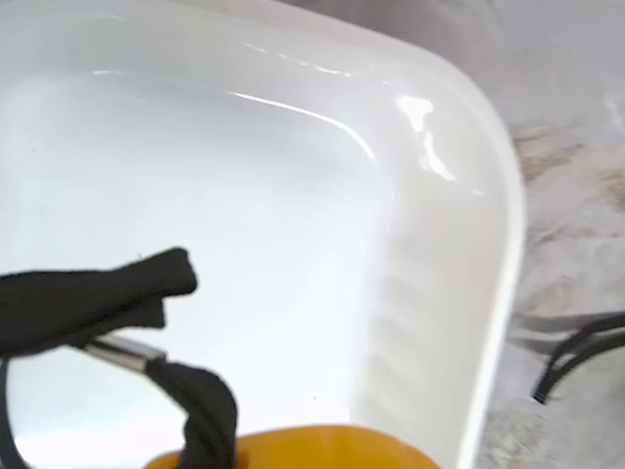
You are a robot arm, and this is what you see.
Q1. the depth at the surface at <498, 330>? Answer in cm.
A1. 16.7 cm.

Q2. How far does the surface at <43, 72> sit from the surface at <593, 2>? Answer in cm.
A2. 21.1 cm.

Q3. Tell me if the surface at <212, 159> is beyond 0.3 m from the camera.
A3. No.

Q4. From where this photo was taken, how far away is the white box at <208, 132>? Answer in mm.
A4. 194 mm.

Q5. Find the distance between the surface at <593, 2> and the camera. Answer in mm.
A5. 231 mm.

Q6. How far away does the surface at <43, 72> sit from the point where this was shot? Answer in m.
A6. 0.177 m.

